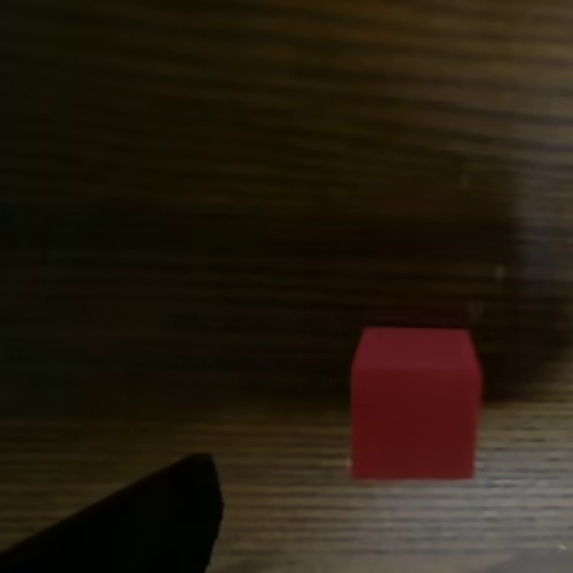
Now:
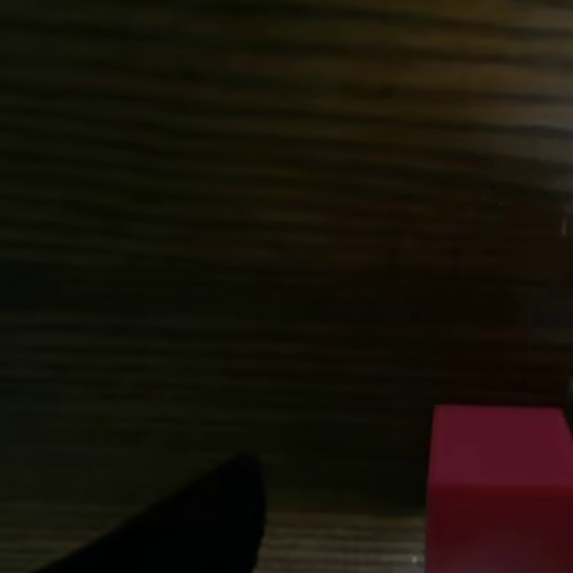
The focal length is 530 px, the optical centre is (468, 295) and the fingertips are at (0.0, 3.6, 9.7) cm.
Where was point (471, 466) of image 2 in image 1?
[388, 359]
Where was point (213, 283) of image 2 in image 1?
[176, 223]
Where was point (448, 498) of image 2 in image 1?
[367, 379]
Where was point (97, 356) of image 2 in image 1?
[74, 286]
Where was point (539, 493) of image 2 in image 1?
[439, 371]
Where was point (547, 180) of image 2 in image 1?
[447, 145]
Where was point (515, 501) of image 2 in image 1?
[420, 377]
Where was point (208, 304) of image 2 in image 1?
[171, 241]
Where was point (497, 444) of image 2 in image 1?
[411, 345]
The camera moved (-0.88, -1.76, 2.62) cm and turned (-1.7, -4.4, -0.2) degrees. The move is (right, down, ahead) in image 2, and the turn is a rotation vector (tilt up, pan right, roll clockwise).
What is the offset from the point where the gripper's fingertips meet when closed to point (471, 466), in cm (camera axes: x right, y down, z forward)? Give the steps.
Match in image 1: (388, 359)
Lens distortion: small
Corrected for the turn = (388, 359) rotated by (1.7, 4.4, 0.2) degrees = (429, 342)
Parallax in y = 342 - 466 = -124 px
Pixels from centre = 342 - 295 = 47 px
Depth = (focal length * move down - pixels from centre * move ahead) / parallax = (530 * (-1.76) - 47 * 2.62) / (-124) = (-932.8 - 123.14) / (-124) = -1055.94 / (-124) = 8.5 cm
Right of the camera = (x - centre x) * depth / focal length = (471 - 468) * 8.5 / 530 = 0.0 cm
Down from the camera = (y - centre y) * depth / focal length = (466 - 295) * 8.5 / 530 = 2.7 cm
From the fingertips = (right, down, depth) - fingertips = (0.0, 2.7, 8.5) - (0.0, 3.6, 9.7) = (0.0, -0.9, -1.2) cm
If I closed now, would that point be between the fingertips? maybe
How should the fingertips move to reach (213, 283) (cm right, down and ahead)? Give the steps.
Match in image 1: (176, 223)
Lens distortion: small
Corrected for the turn = (176, 223) rotated by (1.7, 4.4, 0.2) degrees = (226, 209)
Parallax in y = 209 - 283 = -74 px
Pixels from centre = 209 - 295 = -86 px
Depth = (focal length * move down - pixels from centre * move ahead) / parallax = (530 * (-1.76) - (-86) * 2.62) / (-74) = (-932.8 - (-225.32)) / (-74) = -707.48 / (-74) = 9.6 cm
Right of the camera = (x - centre x) * depth / focal length = (213 - 468) * 9.6 / 530 = -4.6 cm
Down from the camera = (y - centre y) * depth / focal length = (283 - 295) * 9.6 / 530 = -0.2 cm
From the fingertips = (right, down, depth) - fingertips = (-4.6, -0.2, 9.6) - (0.0, 3.6, 9.7) = (-4.6, -3.8, -0.1) cm
If I closed now, would that point be between the fingertips? no
